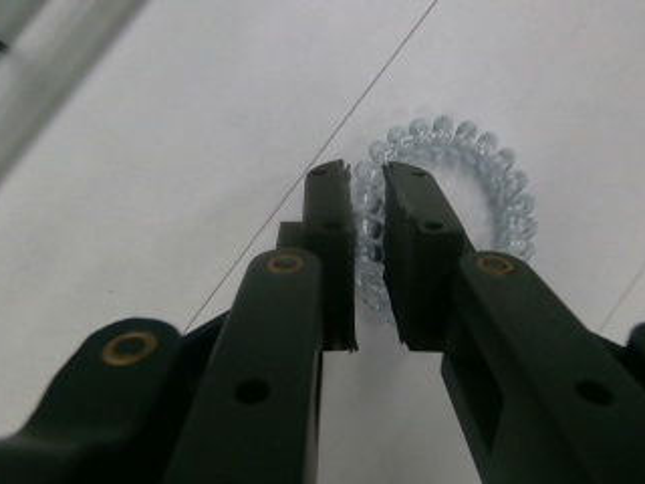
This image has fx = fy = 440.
**Question:** Measure point (15, 119) to point (500, 464), straight line. I need it in centimetres.
**Answer:** 13.3

**Question:** how far point (613, 396) from point (482, 424)
I need it in centimetres.
**Answer:** 2.5

**Question:** How far does point (482, 424) lie from the point of view of this shot, in centimetres?
**Answer:** 7.1

**Question:** I need the actual distance from point (281, 27) to point (402, 418), not the on-screen one. I need it in centimetres.
**Answer:** 11.0

**Question:** Let me know the depth of point (381, 142). I need it in centimetres.
**Answer:** 11.6

